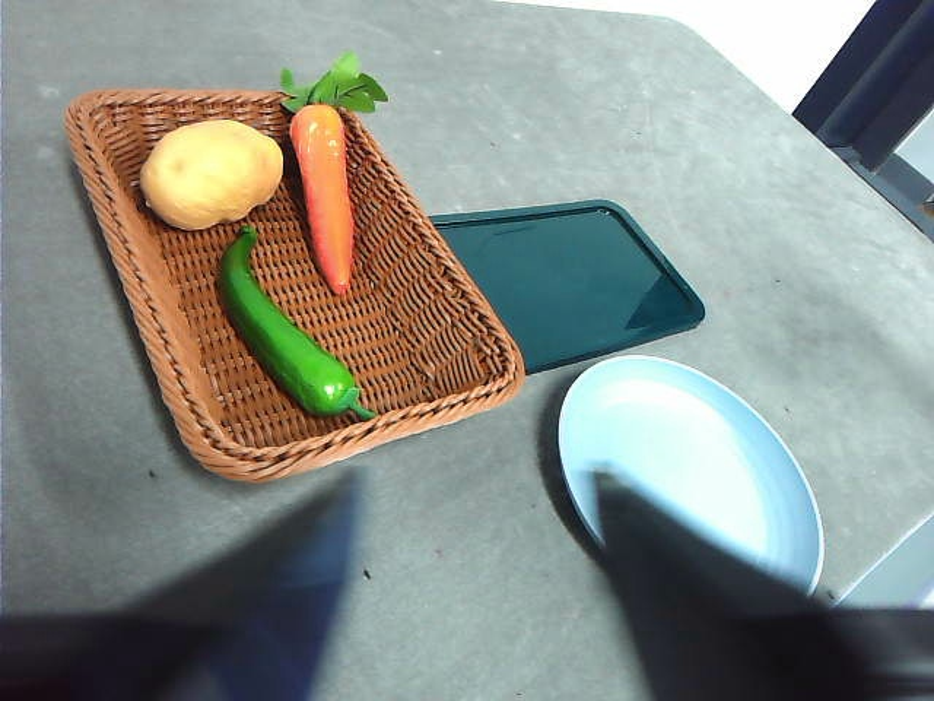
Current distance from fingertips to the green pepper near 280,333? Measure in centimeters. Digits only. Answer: 27.7
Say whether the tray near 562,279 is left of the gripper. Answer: nope
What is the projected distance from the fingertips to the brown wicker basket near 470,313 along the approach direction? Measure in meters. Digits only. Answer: 0.287
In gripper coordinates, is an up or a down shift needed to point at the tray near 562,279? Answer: down
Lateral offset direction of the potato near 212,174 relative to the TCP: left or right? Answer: left
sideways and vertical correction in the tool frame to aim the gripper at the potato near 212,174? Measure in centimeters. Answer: left: 16.7, up: 3.0
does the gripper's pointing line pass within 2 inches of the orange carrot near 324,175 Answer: nope
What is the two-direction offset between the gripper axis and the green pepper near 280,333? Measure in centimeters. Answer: left: 11.4, down: 5.2
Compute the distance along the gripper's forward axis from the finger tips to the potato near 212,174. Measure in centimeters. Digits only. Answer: 31.6
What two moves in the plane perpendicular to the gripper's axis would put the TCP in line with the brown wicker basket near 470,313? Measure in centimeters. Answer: left: 0.5, down: 5.3
